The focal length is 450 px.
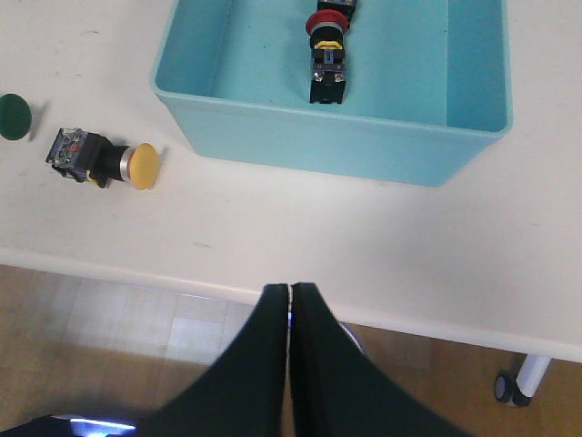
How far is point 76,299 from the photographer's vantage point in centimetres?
109.6

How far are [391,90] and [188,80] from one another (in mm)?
182

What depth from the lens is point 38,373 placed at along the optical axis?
1036mm

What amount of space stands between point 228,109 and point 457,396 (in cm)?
102.4

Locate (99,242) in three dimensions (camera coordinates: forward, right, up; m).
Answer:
(0.360, -0.151, -0.028)

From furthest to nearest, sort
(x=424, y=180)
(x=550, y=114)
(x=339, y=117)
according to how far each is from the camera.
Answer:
1. (x=550, y=114)
2. (x=424, y=180)
3. (x=339, y=117)

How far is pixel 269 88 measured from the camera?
16.28 inches

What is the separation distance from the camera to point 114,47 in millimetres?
431

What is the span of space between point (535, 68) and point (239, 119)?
299 mm

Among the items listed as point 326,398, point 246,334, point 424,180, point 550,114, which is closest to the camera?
point 326,398

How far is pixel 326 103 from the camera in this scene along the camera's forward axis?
406mm

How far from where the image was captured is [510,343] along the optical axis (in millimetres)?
340

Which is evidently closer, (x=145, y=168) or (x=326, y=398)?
(x=326, y=398)

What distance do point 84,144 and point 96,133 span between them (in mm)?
42

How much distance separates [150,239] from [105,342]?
0.820 m

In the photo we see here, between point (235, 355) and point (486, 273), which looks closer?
point (235, 355)

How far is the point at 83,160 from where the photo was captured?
1.160 feet

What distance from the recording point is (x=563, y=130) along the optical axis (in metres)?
0.402

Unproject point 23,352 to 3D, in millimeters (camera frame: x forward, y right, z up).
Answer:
(1053, -618, -337)

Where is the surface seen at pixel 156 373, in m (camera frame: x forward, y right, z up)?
(1.041, -0.303, -0.382)

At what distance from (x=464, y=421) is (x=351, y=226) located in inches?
35.66

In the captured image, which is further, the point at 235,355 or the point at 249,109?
the point at 249,109

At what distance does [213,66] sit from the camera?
1.369 feet
